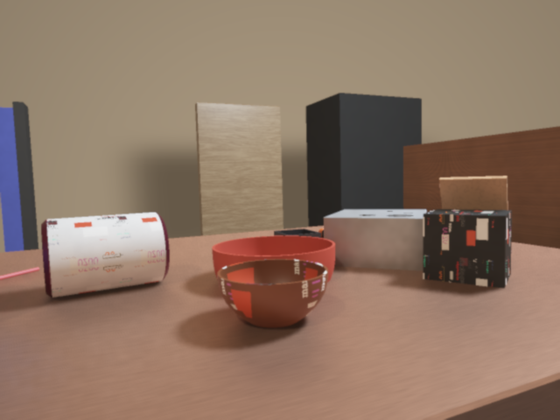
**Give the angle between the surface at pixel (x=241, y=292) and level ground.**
84°.

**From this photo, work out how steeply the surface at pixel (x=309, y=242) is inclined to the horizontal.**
89°.

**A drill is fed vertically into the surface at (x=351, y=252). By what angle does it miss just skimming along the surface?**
0°.

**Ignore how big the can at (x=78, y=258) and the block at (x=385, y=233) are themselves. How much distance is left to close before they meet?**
182mm.

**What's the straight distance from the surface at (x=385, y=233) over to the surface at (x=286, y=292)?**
224mm.

